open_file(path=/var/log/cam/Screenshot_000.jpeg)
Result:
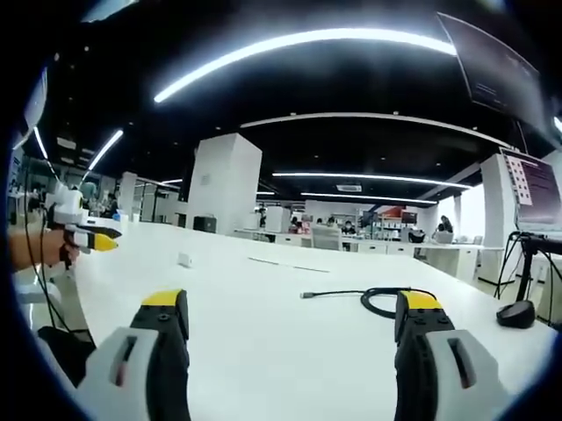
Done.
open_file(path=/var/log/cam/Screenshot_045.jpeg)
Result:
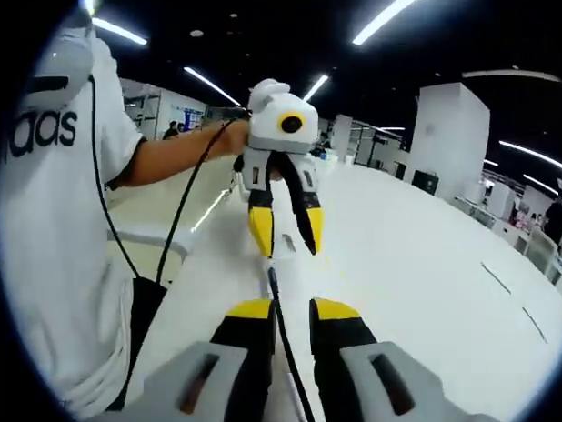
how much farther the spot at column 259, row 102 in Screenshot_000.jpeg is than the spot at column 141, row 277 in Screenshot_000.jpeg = 2.30 metres.
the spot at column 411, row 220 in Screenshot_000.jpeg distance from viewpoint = 4.70 metres.
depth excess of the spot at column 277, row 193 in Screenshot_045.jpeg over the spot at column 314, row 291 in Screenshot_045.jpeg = 0.30 metres.
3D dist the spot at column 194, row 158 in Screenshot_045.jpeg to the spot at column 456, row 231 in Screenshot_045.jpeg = 0.74 metres.
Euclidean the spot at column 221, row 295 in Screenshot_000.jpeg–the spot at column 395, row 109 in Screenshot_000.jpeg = 3.20 metres.
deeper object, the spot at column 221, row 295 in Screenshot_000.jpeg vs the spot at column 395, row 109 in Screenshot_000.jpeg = The spot at column 395, row 109 in Screenshot_000.jpeg.
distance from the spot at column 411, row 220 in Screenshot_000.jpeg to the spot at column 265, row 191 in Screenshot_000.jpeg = 4.63 metres.
